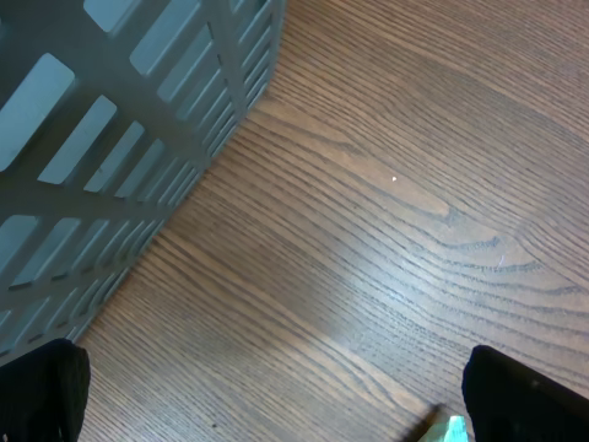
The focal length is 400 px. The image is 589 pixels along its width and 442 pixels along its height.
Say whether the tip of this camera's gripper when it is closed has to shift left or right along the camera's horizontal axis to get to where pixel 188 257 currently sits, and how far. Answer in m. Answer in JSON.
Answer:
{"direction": "left", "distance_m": 0.070}

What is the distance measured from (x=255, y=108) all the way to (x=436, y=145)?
0.432ft

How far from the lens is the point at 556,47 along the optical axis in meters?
0.29

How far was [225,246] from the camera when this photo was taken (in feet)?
0.93

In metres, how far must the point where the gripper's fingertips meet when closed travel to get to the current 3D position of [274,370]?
0.20

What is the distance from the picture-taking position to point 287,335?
0.28 metres

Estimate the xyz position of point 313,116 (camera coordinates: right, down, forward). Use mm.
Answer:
(13, -76, 289)

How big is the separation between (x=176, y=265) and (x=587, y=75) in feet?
1.05

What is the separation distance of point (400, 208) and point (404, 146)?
0.144 feet

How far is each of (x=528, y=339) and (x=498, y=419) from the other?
231 millimetres

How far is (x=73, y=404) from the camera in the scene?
3.55 inches

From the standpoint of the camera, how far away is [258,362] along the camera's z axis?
278 mm

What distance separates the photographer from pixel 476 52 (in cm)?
29.2

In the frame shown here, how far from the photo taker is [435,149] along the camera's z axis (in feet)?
0.94

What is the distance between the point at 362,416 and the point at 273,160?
0.622 feet

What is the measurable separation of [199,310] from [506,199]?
0.23m

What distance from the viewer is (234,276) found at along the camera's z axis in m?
0.28

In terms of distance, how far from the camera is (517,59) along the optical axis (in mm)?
292

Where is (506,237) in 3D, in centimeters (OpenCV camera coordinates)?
(14.6, 1.2, 28.4)

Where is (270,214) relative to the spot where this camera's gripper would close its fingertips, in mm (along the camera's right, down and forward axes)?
(-11, -39, 190)

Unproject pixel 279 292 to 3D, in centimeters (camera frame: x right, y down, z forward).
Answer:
(-1.1, 5.1, 28.1)

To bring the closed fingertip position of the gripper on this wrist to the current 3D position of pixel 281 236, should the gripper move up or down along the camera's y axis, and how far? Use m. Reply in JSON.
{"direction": "up", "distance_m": 0.023}
